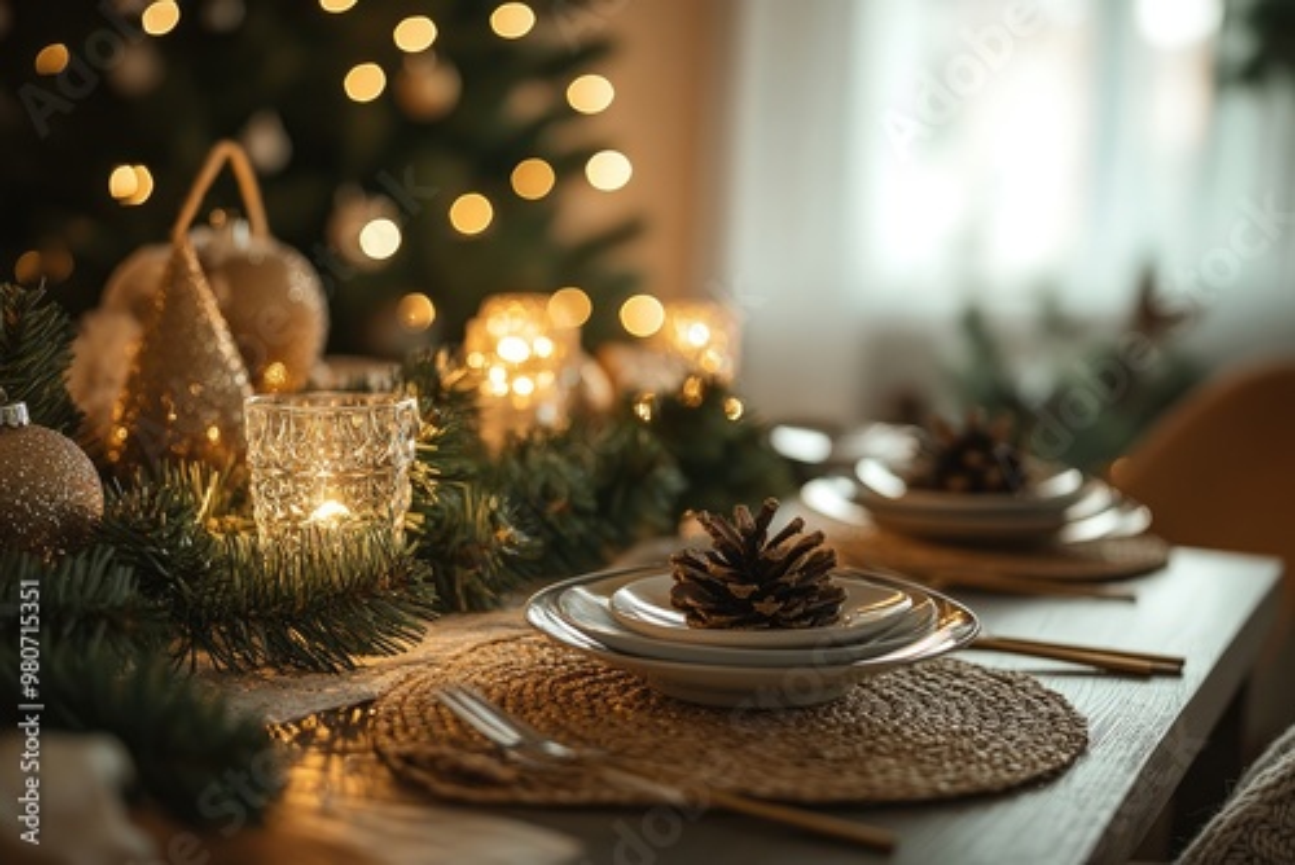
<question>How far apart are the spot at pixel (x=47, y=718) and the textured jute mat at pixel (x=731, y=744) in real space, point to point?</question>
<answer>approx. 1 foot</answer>
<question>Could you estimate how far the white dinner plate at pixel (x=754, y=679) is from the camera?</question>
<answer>approx. 4 feet</answer>
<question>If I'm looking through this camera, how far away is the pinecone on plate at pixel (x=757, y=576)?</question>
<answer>approx. 4 feet</answer>
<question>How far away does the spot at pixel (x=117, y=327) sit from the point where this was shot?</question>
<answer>approx. 6 feet</answer>
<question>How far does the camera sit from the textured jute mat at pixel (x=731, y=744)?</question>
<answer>approx. 4 feet</answer>
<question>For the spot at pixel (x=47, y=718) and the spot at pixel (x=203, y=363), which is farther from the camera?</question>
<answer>the spot at pixel (x=203, y=363)</answer>
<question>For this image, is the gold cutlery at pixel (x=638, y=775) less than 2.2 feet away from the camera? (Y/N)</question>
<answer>N</answer>
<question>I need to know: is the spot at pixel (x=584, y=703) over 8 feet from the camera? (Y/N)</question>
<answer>N</answer>
